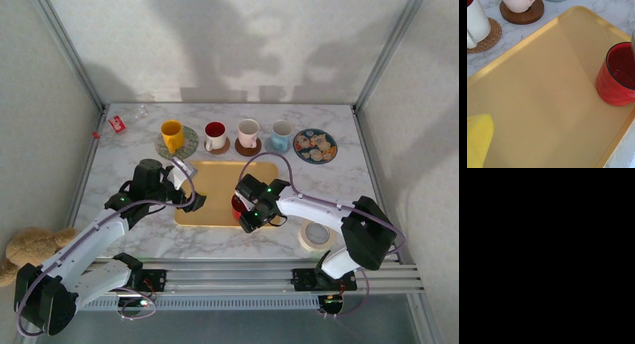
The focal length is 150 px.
[INFO] gripper lateral delta to the red mug at (624, 77) (meters; positive means right): +0.113
[INFO] lateral gap to the yellow tray at (541, 100) (meters; positive means right): -0.050
